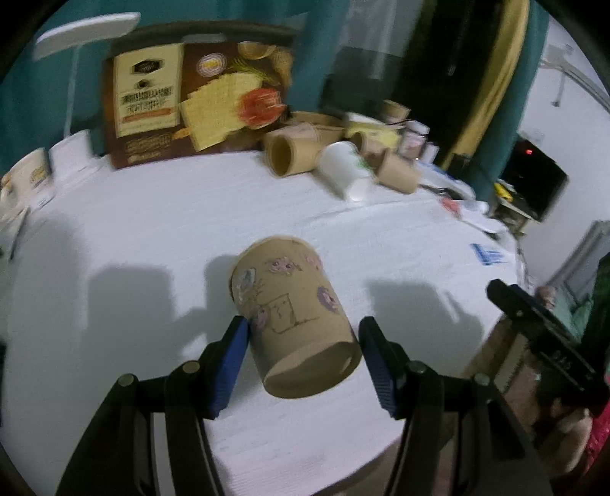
If a level laser beam moves upward across the image from its bottom, which of the white cup at pixel x=348, y=173 or the brown paper cup at pixel x=305, y=348 does it cross first? the brown paper cup
Suppose a radar at the camera lens pinged once. Would the echo off the brown paper cup at pixel x=305, y=348 arrive after the echo off the white cup at pixel x=348, y=173? no
